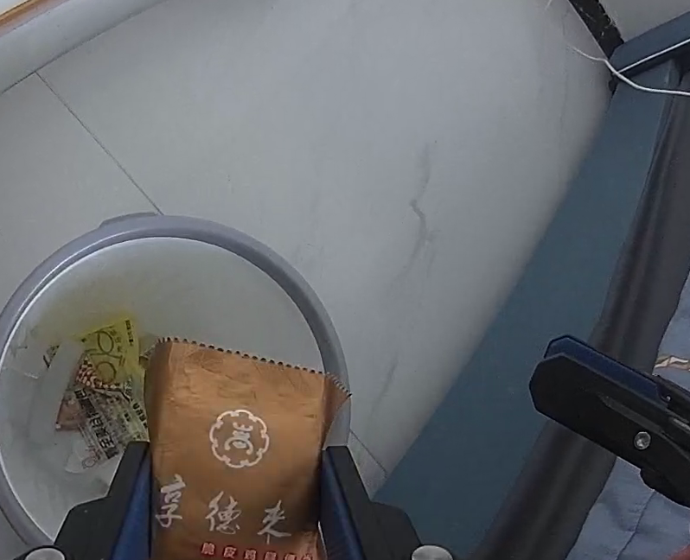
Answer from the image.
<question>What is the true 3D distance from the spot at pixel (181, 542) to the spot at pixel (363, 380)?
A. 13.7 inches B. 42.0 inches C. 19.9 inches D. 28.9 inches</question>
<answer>C.</answer>
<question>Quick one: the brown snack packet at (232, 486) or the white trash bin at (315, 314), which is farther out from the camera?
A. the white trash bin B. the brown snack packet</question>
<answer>A.</answer>
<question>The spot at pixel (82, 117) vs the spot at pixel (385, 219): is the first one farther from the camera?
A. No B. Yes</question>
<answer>A.</answer>
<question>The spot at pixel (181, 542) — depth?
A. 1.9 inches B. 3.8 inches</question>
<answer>B.</answer>
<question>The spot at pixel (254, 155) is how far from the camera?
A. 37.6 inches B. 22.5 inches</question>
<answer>B.</answer>
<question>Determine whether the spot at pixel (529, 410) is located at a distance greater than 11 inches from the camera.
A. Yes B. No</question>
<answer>A.</answer>
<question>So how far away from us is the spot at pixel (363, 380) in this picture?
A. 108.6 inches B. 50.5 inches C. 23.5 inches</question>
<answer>C.</answer>
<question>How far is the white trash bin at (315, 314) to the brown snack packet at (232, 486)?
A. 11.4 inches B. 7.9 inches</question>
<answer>B.</answer>
